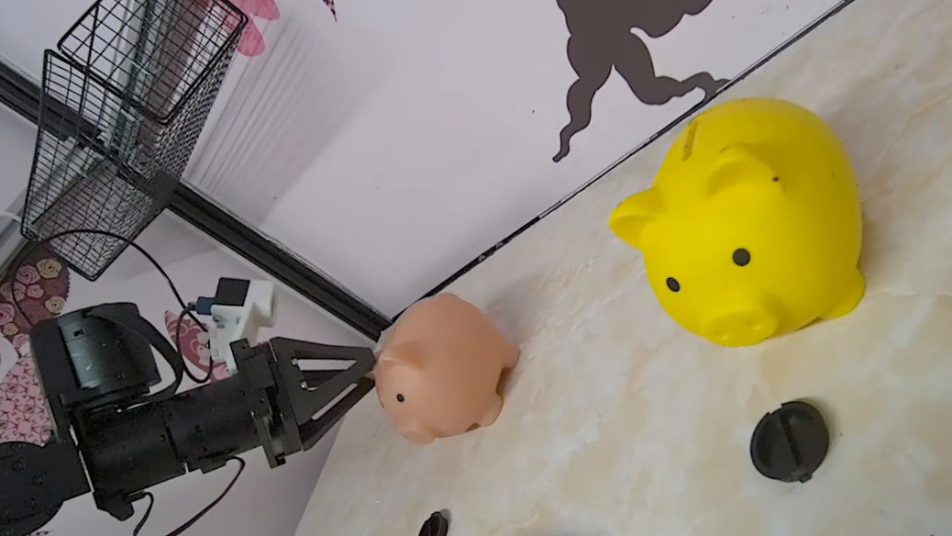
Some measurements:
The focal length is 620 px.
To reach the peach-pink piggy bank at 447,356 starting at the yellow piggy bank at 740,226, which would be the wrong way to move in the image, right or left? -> right
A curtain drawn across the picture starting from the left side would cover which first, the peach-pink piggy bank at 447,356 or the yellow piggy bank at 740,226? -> the peach-pink piggy bank
